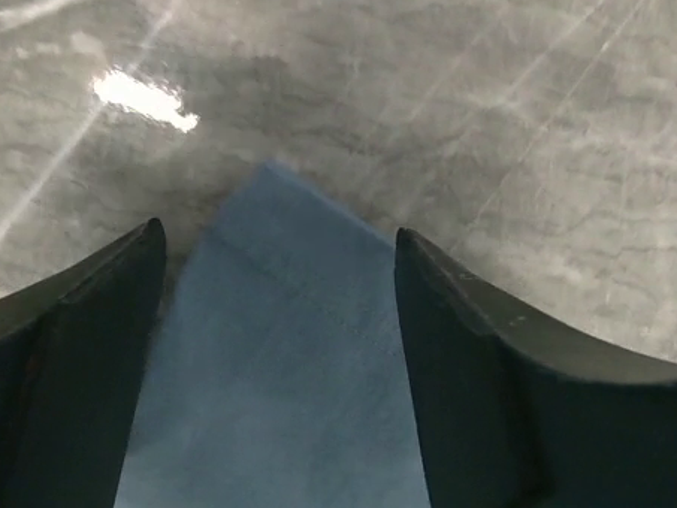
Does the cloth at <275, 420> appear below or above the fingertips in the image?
below
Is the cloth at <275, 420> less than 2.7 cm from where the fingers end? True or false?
false
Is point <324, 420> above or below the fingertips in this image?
below
